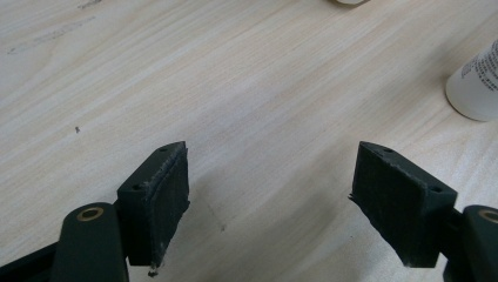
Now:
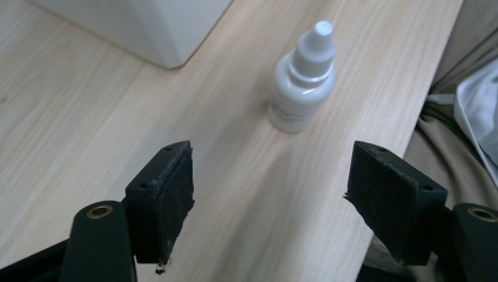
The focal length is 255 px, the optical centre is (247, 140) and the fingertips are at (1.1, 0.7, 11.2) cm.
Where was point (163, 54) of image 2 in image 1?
out of view
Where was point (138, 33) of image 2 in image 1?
out of view
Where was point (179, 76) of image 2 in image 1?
[344, 16]
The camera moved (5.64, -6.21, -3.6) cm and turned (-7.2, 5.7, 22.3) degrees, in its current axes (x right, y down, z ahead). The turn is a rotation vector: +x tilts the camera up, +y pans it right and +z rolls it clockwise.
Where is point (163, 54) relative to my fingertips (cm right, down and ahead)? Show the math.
In image 1: out of view, so can't triangulate
Depth by eye ≈ 16.0 cm
Right of the camera = (x - centre x) * depth / focal length = (163 - 247) * 16.0 / 255 = -5.3 cm
Down from the camera = (y - centre y) * depth / focal length = (54 - 140) * 16.0 / 255 = -5.4 cm
Offset = (right, down, depth) - fingertips = (-5.3, -5.4, 16.0) - (1.1, 0.7, 11.2) = (-6.4, -6.1, 4.8) cm
Would closing now pinch that exact spot? no
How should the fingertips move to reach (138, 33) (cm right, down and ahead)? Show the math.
In image 1: out of view, so can't triangulate
Depth by eye ≈ 14.6 cm
Right of the camera = (x - centre x) * depth / focal length = (138 - 247) * 14.6 / 255 = -6.2 cm
Down from the camera = (y - centre y) * depth / focal length = (33 - 140) * 14.6 / 255 = -6.1 cm
Offset = (right, down, depth) - fingertips = (-6.2, -6.1, 14.6) - (1.1, 0.7, 11.2) = (-7.3, -6.8, 3.4) cm
Would closing now pinch that exact spot? no
